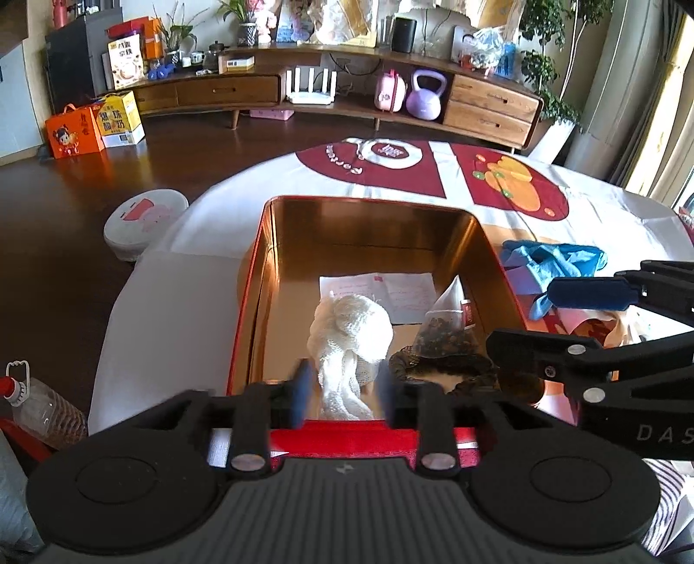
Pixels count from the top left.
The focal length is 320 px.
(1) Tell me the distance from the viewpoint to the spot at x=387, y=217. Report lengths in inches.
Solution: Approximately 11.0 in
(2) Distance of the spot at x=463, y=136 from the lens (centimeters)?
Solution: Approximately 157.7 cm
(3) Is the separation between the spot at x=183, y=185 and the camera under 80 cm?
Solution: No
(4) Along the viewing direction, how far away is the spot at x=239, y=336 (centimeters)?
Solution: Approximately 17.0 cm
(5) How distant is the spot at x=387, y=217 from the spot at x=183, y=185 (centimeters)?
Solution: Approximately 126.4 cm
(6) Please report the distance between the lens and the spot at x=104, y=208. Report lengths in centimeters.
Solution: Approximately 112.2 cm
